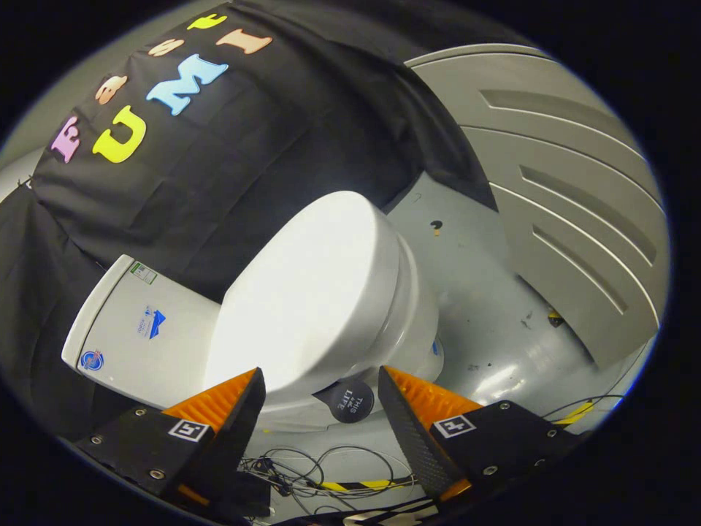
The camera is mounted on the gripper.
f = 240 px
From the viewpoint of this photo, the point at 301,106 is 84 cm away.
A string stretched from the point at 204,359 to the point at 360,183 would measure 104 cm.
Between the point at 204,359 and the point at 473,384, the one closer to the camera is the point at 204,359.
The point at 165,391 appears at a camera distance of 28 cm.
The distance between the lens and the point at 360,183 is 110 cm.
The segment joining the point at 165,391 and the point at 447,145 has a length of 122 cm.
